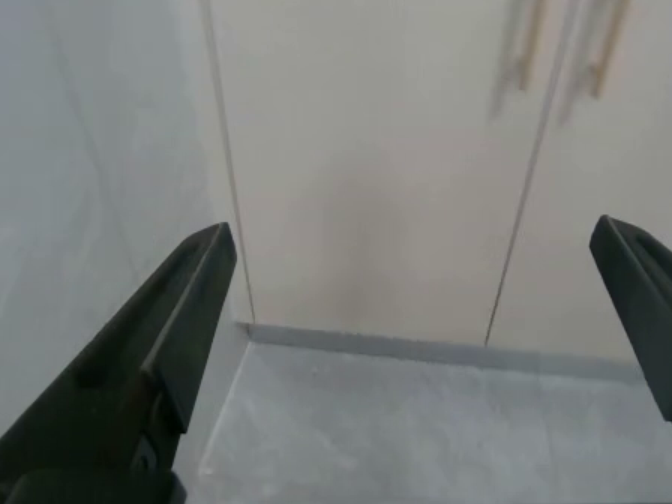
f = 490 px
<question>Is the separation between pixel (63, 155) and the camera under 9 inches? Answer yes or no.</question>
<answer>No.</answer>
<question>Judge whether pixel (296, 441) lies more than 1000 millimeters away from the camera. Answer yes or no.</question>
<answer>No.</answer>
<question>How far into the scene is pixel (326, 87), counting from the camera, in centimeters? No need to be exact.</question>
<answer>56 centimeters.</answer>
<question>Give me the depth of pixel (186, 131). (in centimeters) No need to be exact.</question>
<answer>58 centimeters.</answer>
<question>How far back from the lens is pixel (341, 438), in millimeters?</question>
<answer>774 millimeters.</answer>
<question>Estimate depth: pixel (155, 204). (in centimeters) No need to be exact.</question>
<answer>53 centimeters.</answer>
